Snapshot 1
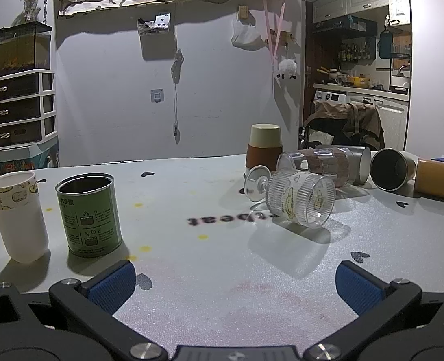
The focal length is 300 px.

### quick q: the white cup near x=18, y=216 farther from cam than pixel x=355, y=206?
No.

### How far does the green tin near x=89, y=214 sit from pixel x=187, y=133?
104.0 cm.

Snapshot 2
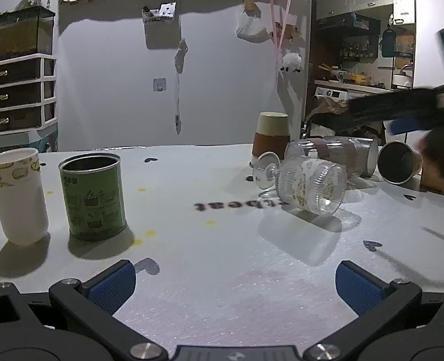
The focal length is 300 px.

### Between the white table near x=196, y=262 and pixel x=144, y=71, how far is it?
110.0 cm.

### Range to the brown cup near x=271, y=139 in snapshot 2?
54.8 cm.

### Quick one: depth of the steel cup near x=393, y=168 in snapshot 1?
52.7 cm.

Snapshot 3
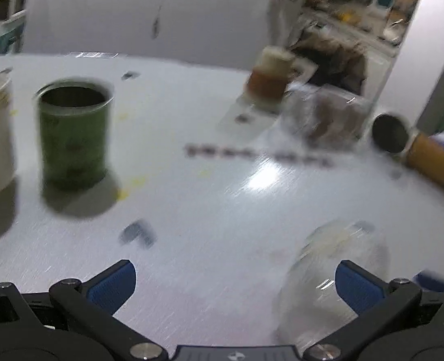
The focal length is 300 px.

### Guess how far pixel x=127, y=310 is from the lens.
19.0 cm.

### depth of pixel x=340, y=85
139.5 cm.

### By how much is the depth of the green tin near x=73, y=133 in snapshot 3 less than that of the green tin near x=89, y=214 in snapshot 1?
8.6 cm.

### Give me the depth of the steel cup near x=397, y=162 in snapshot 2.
52.1 cm.

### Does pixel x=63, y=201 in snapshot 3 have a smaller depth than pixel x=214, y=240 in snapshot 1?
Yes.

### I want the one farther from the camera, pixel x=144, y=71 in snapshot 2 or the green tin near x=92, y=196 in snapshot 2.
Pixel x=144, y=71 in snapshot 2.

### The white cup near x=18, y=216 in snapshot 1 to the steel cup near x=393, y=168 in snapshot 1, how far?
61.6 cm.

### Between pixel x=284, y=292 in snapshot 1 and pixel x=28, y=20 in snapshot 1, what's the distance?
132.3 cm.

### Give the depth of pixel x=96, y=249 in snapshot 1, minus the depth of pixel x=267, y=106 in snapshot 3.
-17.3 cm.

